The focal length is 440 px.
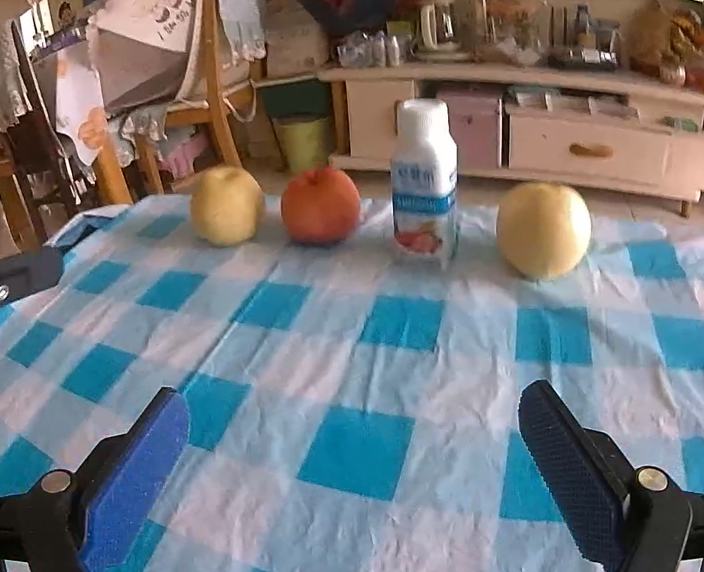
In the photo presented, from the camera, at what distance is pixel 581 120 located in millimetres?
1137

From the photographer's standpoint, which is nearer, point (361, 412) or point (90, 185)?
point (361, 412)

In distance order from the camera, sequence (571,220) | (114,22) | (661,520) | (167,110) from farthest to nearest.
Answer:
(167,110), (114,22), (571,220), (661,520)

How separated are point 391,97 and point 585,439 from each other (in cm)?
140.6

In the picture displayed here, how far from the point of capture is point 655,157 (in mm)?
1093

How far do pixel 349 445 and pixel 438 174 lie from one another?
0.669 feet

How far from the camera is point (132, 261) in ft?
1.451

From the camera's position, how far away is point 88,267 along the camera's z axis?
17.45 inches

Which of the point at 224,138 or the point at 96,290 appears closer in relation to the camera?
the point at 96,290

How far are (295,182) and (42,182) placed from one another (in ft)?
5.455

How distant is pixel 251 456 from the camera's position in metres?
0.238

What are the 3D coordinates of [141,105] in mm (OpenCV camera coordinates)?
(-795, -670, 1390)

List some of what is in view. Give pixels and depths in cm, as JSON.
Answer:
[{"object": "white yogurt bottle", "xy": [425, 187], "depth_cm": 32.4}]

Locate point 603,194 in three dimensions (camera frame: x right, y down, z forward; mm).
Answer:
(885, -313, 1314)

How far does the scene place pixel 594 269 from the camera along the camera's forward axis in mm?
334

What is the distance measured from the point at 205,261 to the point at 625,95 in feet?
4.408

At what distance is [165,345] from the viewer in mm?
325

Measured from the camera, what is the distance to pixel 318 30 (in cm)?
138.8
